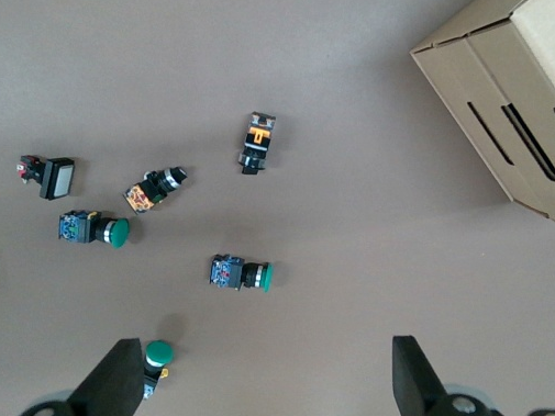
* **the surface at x=480, y=383 observed depth:** 625mm
* **the surface at x=553, y=45 vs the surface at x=431, y=213 nearer:** the surface at x=553, y=45
* **the surface at x=425, y=234 camera range:** 567mm
* **the surface at x=88, y=74 depth value:** 525mm
* **the surface at x=551, y=334 camera range:** 600mm
